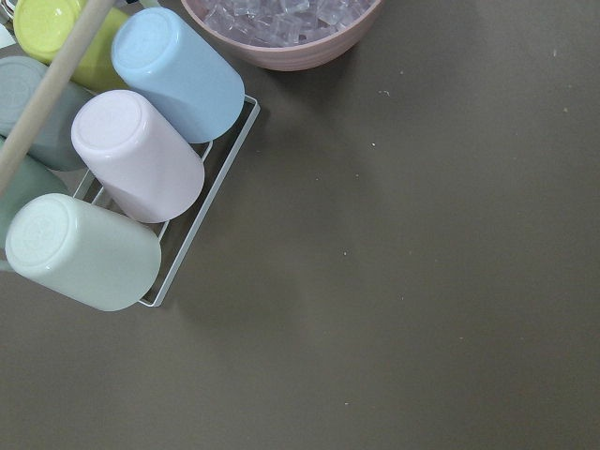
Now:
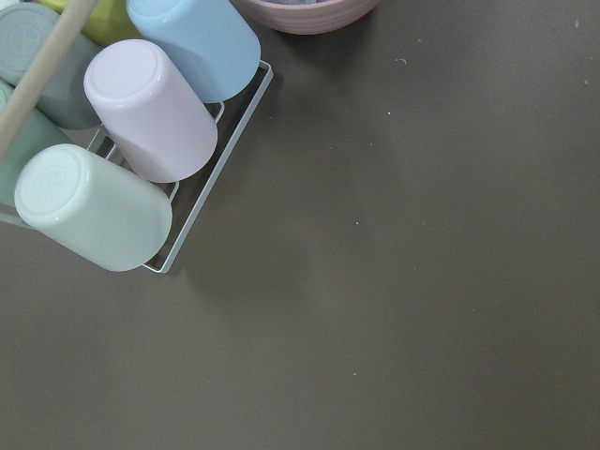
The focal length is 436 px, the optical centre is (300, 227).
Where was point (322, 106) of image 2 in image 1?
[309, 138]
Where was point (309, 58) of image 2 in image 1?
[295, 92]
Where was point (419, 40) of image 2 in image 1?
[401, 72]
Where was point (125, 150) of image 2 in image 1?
[113, 194]
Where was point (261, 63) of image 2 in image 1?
[247, 99]
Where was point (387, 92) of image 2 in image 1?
[371, 123]
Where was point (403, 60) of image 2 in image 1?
[386, 92]
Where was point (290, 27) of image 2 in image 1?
[274, 65]
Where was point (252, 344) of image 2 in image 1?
[244, 376]
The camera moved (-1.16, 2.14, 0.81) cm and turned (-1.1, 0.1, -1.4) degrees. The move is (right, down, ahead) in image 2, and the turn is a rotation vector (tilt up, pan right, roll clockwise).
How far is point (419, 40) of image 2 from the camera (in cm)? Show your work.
In image 1: (401, 72)
Lens distortion: small
With the camera's turn undone = (401, 72) rotated by (1.1, -0.1, 1.4) degrees = (405, 65)
Disparity in y = 65 − 40 = 25 px
Pixels from centre = 65 − 227 = -162 px
Depth = (focal length × move down − pixels from centre × move ahead) ÷ disparity = (436 × 2.14 − (-162) × 0.81) ÷ 25 = (933.04 − (-131.22)) ÷ 25 = 1064.26 ÷ 25 = 42.6 cm
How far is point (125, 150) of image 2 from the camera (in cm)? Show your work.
In image 1: (113, 194)
Lens distortion: small
With the camera's turn undone = (113, 194) rotated by (1.1, -0.1, 1.4) degrees = (113, 181)
Disparity in y = 181 − 150 = 31 px
Pixels from centre = 181 − 227 = -46 px
Depth = (focal length × move down − pixels from centre × move ahead) ÷ disparity = (436 × 2.14 − (-46) × 0.81) ÷ 31 = (933.04 − (-37.26)) ÷ 31 = 970.3 ÷ 31 = 31.3 cm
